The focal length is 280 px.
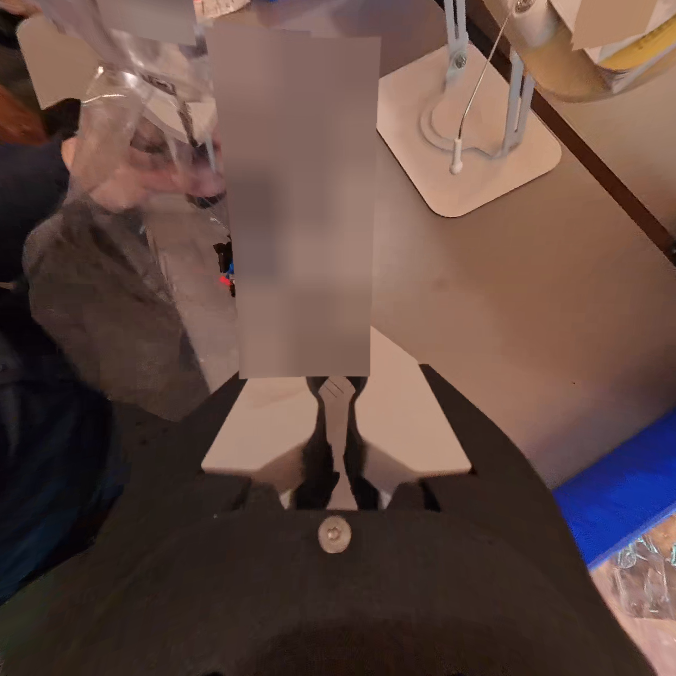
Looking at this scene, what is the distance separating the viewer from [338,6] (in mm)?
417

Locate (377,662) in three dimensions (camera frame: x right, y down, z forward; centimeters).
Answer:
(0.5, 4.2, 3.7)

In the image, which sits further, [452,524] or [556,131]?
[556,131]

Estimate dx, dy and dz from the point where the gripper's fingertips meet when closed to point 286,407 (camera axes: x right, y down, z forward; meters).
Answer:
(-0.015, 0.034, -0.073)

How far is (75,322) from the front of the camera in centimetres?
29.5

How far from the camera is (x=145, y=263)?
13.50 inches

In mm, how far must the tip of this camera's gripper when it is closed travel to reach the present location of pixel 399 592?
122

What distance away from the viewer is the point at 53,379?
34.6 centimetres

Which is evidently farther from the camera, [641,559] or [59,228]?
[59,228]

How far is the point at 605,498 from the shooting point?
0.21m

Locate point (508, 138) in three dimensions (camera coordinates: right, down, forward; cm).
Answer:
(18.2, -21.3, 30.2)

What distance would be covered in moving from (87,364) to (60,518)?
238mm

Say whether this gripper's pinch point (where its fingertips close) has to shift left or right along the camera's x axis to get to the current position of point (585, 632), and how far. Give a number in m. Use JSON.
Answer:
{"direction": "right", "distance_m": 0.034}

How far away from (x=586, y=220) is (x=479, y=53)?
0.865 ft

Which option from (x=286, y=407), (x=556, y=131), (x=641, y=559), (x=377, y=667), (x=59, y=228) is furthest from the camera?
(x=556, y=131)

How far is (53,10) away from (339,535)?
0.29 meters

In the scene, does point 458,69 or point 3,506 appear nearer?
point 3,506

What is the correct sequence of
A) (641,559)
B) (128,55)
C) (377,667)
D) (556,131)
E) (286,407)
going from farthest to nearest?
1. (556,131)
2. (641,559)
3. (128,55)
4. (286,407)
5. (377,667)

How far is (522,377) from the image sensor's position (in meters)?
0.29

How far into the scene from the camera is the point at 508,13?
172mm

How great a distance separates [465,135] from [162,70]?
12.51 inches

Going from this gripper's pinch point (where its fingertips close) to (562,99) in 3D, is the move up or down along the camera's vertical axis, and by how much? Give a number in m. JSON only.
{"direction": "up", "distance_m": 0.135}

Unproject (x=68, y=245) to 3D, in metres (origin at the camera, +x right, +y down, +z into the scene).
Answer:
(-0.271, -0.093, 0.286)

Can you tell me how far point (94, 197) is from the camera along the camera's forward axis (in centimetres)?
28.9

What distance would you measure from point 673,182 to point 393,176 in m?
0.30

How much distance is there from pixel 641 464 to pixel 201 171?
16.69 inches

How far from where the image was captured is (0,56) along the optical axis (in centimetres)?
156.3
